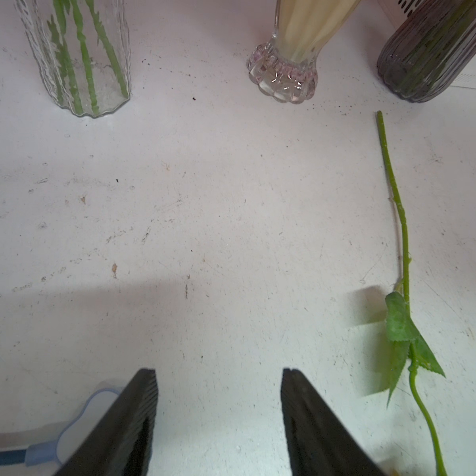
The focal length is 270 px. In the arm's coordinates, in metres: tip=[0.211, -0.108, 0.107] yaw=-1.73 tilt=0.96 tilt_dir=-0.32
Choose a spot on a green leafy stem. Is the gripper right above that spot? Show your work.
Green leafy stem: at (418, 351)
Where the gripper would land: (184, 382)
Error right in the picture ≈ 0.186 m
Error up in the picture ≈ 0.020 m
Picture right, in the arm's axes = (cos(yaw), sin(yaw)) = (cos(-1.73), sin(-1.73)) = (-0.159, -0.987)
Picture up, in the arm's axes = (-sin(yaw), cos(yaw)) = (0.987, -0.159)
Move = error right · picture right + error up · picture up = 0.186 · (-0.159, -0.987) + 0.020 · (0.987, -0.159) = (-0.010, -0.187) m
Target = tip + move = (0.211, -0.108) + (-0.010, -0.187) = (0.201, -0.295) m
Distance to move = √((-0.010)² + (-0.187)²) = 0.187 m
Lined up (within 0.02 m)? 0.187 ≥ 0.02, so no
